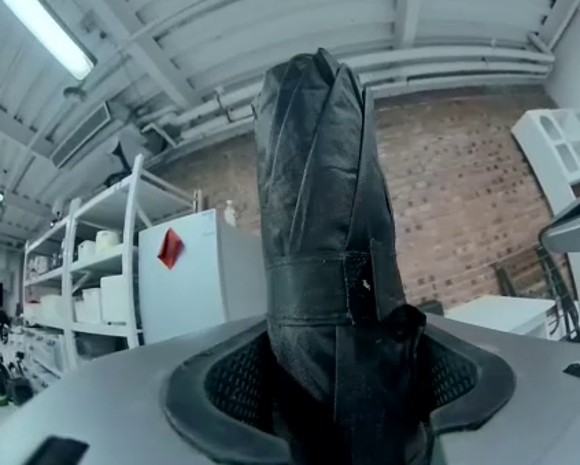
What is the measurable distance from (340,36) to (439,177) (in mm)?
1357

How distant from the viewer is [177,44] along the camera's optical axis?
3.771 ft

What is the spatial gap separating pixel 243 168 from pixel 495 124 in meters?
2.19

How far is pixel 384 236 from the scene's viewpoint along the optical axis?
0.09 meters

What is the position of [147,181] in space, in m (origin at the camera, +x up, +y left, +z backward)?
(0.289, 0.886, -1.183)

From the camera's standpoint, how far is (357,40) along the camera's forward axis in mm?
1207

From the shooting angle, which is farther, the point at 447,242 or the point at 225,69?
the point at 225,69

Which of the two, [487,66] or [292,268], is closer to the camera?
[292,268]

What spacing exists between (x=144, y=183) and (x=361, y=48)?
190.0cm

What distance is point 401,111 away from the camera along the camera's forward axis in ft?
4.42

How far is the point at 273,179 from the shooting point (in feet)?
0.32

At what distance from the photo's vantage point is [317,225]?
3.34 inches

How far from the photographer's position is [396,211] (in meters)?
1.23

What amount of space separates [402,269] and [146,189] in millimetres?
1683

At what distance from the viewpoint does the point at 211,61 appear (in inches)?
52.74

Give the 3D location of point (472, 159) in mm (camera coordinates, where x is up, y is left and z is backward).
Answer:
(529, -1327, -1099)

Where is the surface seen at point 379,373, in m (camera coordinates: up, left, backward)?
(-0.060, -0.034, -0.073)

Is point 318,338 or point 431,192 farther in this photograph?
point 431,192

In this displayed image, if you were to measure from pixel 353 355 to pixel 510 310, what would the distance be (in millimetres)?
1148

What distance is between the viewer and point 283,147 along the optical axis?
0.09 m

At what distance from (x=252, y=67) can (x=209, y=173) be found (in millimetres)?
965
